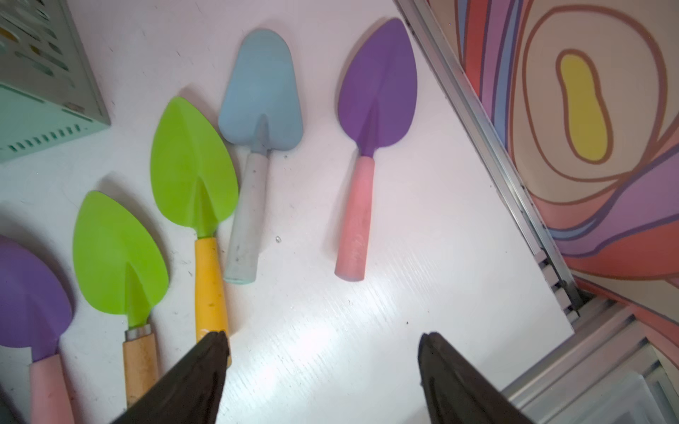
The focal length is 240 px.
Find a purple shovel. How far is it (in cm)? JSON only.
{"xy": [378, 94], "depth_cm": 23.1}
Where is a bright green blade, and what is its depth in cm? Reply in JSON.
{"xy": [194, 183], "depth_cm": 21.6}
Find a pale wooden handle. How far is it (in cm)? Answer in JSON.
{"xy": [140, 357], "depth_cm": 20.3}
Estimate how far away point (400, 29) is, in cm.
23.2
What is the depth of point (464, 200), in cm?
24.7
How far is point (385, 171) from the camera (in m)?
0.24
